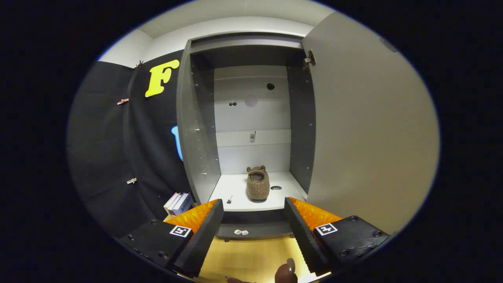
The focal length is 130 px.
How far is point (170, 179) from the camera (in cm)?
72.8
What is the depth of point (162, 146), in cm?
68.1
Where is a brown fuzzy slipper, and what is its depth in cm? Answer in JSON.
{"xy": [258, 184], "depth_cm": 38.4}
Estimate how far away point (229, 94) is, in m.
0.526
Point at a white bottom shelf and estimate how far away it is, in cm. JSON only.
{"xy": [235, 192], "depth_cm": 44.1}
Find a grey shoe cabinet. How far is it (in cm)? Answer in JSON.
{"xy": [198, 129], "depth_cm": 37.5}
